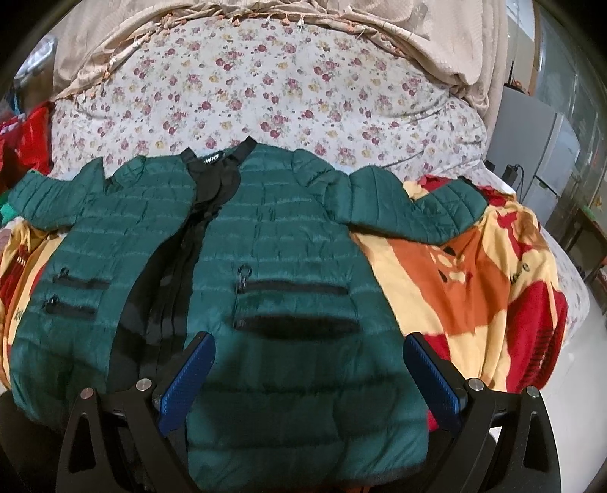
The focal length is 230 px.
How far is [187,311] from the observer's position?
0.19 meters

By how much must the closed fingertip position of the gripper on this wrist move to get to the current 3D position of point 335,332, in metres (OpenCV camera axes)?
(0.025, 0.018, 0.067)

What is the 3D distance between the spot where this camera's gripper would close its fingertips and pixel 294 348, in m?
0.06

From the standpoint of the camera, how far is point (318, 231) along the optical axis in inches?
12.21

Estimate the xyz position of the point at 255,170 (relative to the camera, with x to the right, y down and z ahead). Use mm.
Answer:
(-95, -188, 412)

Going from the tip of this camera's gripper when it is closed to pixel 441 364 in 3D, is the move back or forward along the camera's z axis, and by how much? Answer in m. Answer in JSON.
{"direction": "back", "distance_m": 0.052}

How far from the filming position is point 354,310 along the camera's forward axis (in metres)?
0.22

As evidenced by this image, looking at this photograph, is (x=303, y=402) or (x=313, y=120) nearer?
(x=303, y=402)

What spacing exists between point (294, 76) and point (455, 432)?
661 mm

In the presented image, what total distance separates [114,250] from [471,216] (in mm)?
618

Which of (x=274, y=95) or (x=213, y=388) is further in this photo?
(x=274, y=95)

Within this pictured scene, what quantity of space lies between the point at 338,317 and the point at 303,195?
0.756ft

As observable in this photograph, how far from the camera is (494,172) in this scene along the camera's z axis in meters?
0.66

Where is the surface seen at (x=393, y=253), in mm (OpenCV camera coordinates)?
(138, -25, 350)

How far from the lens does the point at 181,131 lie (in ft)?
1.41

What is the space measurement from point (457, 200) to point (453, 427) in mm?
506

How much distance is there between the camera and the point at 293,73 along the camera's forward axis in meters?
0.43

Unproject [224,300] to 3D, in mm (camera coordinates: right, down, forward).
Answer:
(-75, 29, 205)

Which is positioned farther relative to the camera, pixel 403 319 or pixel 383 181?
pixel 383 181

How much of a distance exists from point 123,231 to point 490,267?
23.19 inches

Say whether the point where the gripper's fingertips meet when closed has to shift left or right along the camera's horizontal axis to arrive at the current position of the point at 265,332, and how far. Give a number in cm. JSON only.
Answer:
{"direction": "left", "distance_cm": 3.4}

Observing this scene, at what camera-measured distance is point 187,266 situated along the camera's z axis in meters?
0.23

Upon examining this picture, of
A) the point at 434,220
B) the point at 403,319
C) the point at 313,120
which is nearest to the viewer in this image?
the point at 403,319

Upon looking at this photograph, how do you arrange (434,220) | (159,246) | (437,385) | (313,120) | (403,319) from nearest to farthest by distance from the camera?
1. (437,385)
2. (159,246)
3. (403,319)
4. (434,220)
5. (313,120)

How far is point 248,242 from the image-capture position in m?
0.27

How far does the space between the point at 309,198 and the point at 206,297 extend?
0.766 feet

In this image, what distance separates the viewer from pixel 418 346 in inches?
3.66
